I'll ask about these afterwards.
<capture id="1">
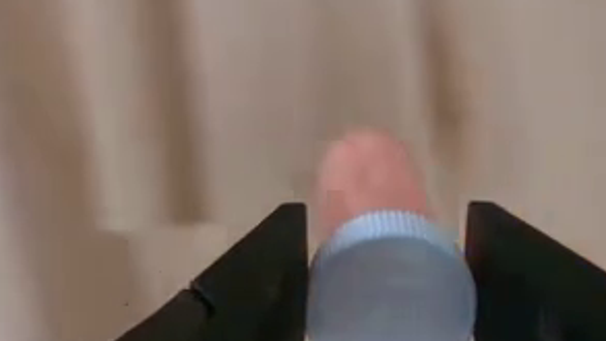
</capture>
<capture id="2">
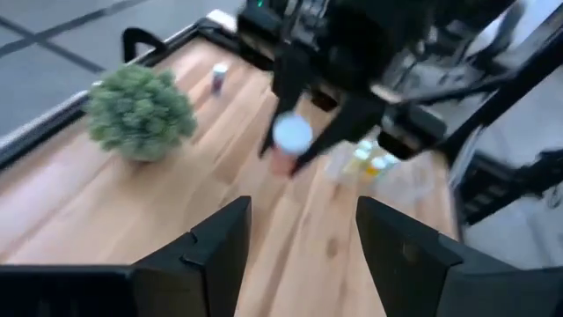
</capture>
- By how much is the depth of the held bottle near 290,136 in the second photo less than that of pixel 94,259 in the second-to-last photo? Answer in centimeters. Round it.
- 9 cm
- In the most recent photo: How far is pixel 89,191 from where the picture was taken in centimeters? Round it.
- 40 cm
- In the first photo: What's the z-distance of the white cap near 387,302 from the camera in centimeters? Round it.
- 9 cm
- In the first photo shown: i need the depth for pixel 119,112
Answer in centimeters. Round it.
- 27 cm
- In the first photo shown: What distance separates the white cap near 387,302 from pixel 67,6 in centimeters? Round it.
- 22 cm
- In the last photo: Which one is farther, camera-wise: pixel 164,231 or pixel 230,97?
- pixel 230,97
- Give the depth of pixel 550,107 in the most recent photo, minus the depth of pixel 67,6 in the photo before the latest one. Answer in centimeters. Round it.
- 346 cm
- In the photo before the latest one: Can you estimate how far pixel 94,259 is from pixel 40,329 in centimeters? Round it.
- 4 cm
